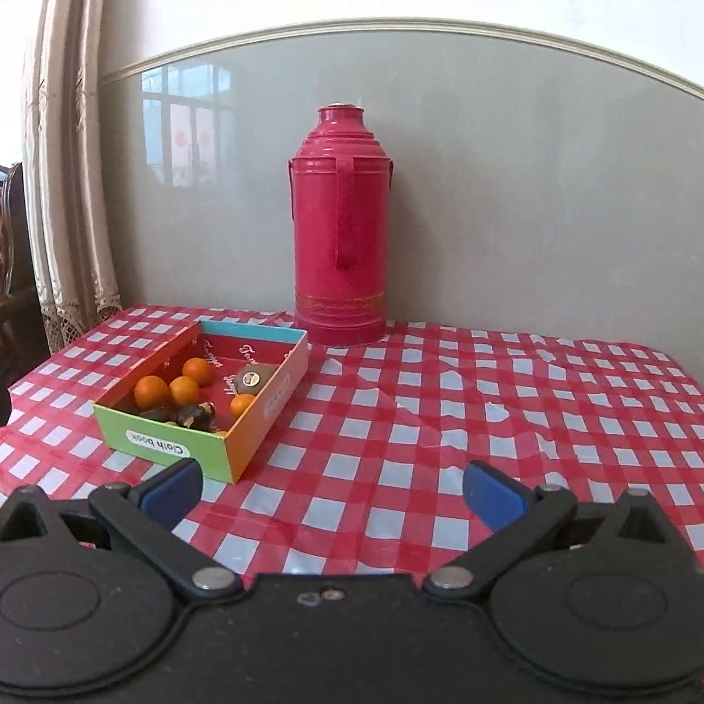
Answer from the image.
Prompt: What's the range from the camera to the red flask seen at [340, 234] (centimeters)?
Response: about 51.9 cm

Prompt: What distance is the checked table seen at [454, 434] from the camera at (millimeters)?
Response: about 422 mm

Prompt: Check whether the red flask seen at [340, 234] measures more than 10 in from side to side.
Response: no

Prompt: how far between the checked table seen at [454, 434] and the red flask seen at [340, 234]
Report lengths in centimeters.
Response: about 29.5 cm

